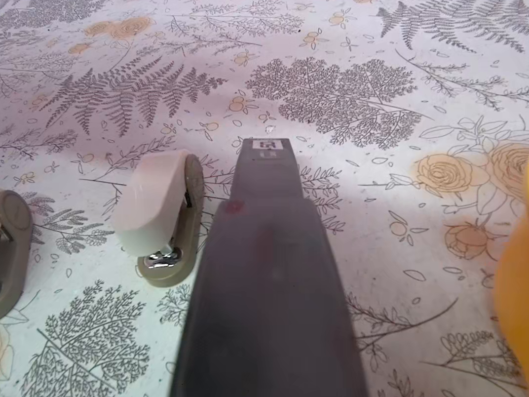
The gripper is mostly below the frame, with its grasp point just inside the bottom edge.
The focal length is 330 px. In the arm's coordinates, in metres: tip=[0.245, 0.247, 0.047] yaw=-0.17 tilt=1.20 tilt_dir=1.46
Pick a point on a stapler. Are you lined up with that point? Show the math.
Stapler: pixel (163, 217)
Spot straight below the gripper: (263, 391)
Error right in the image ≈ -0.044 m
Error up in the image ≈ 0.066 m
Image right, in the arm's axes = (cos(yaw), sin(yaw)) = (cos(-0.17), sin(-0.17)) = (0.986, -0.169)
Image up, in the arm's axes = (-sin(yaw), cos(yaw)) = (0.169, 0.986)
Move = error right × image right + error up × image up = -0.044 × (0.986, -0.169) + 0.066 × (0.169, 0.986) = (-0.032, 0.073) m
Goal = tip + move = (0.245, 0.247) + (-0.032, 0.073) = (0.213, 0.320) m
Length of the move = √((-0.032)² + 0.073²) = 0.080 m
Lined up (within 0.02 m)? 0.080 ≥ 0.02, so no
